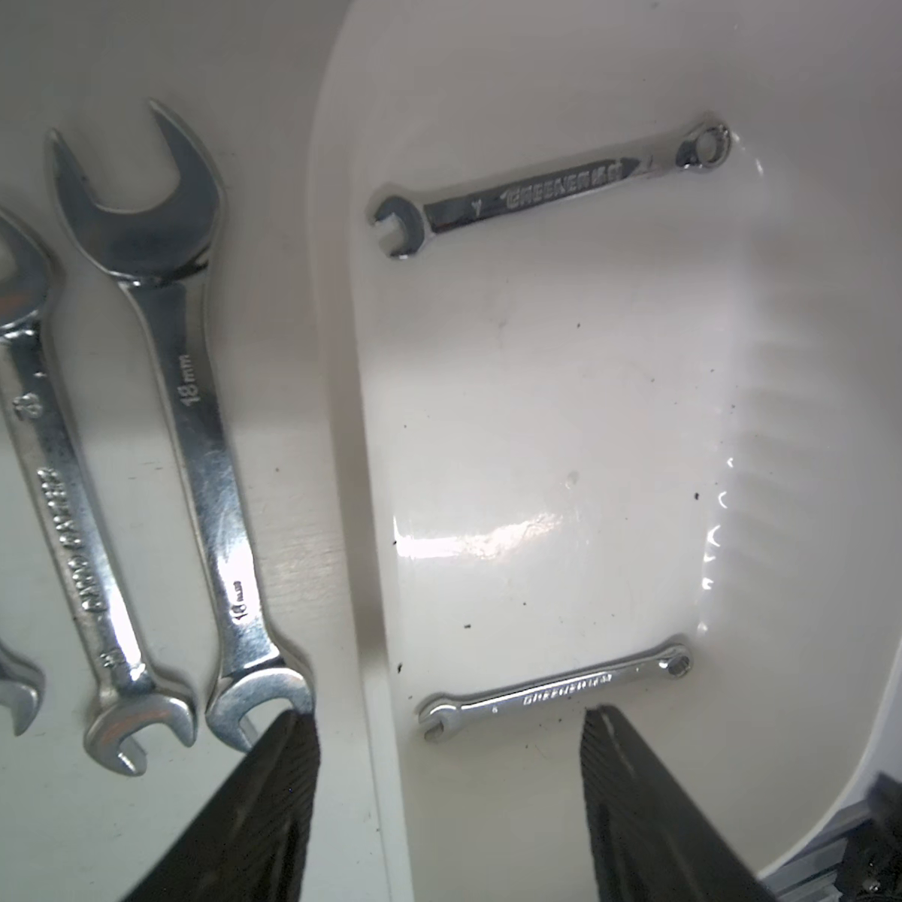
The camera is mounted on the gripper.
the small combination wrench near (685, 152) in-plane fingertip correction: Right: 7.0 centimeters and up: 9.3 centimeters
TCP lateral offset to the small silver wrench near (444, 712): Left: 0.4 centimeters
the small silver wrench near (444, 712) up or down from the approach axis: Down
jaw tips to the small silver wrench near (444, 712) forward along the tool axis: 6.5 centimeters
